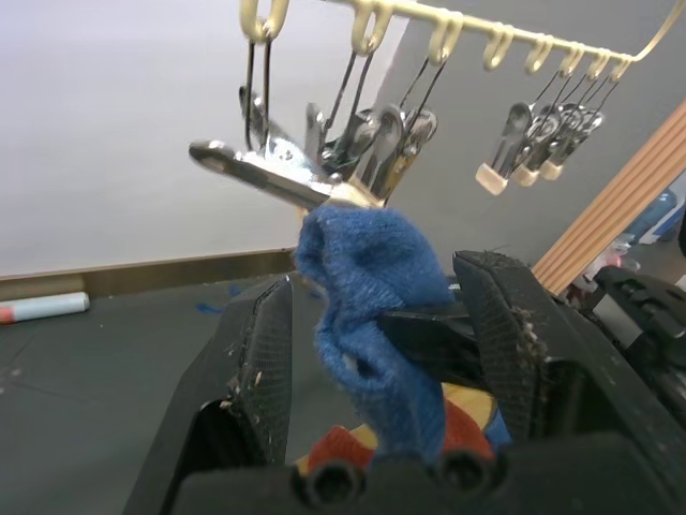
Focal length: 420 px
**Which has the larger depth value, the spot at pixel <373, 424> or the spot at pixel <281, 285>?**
the spot at pixel <373, 424>

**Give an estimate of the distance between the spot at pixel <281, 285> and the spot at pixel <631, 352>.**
~10.7 centimetres

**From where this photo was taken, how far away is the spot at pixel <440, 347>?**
~13.3 centimetres

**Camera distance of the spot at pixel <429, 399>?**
~14.1 centimetres

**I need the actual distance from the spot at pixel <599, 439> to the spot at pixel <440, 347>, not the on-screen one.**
~7.8 centimetres

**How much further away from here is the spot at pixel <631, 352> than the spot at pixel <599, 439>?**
~6.9 centimetres

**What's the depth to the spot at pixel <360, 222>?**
~13.3 centimetres

